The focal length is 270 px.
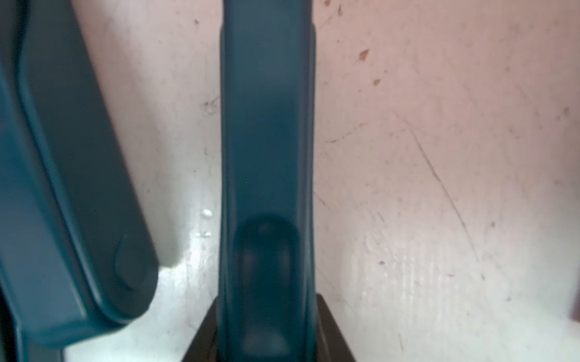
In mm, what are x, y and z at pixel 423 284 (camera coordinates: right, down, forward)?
(50, 36, 108)

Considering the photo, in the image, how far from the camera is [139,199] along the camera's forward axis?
9.9cm

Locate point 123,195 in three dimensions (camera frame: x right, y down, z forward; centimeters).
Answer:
(-5.7, 0.5, 8.8)

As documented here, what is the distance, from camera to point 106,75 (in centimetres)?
9.0

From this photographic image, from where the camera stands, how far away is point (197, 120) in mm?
94

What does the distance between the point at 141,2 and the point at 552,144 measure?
15.2cm

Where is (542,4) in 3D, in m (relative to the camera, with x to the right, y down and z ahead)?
(0.085, -0.056, 0.091)

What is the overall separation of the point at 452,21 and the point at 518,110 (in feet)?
0.123

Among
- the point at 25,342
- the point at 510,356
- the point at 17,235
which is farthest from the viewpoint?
the point at 510,356

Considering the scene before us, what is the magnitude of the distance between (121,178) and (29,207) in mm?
25

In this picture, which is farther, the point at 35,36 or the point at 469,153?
the point at 469,153

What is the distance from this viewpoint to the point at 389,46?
9.2 cm

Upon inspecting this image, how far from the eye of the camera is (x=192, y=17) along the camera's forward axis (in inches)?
3.44

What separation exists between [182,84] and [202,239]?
0.055 meters

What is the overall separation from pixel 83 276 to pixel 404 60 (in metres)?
0.118

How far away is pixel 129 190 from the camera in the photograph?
0.300 ft

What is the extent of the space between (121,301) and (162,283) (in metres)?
0.026

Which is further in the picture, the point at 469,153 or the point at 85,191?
the point at 469,153

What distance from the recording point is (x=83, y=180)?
0.247 ft

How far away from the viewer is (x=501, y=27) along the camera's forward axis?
9.2 cm

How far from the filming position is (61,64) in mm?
74

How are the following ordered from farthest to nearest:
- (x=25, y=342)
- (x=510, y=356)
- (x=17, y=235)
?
(x=510, y=356), (x=25, y=342), (x=17, y=235)

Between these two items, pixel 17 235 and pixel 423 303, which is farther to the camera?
pixel 423 303
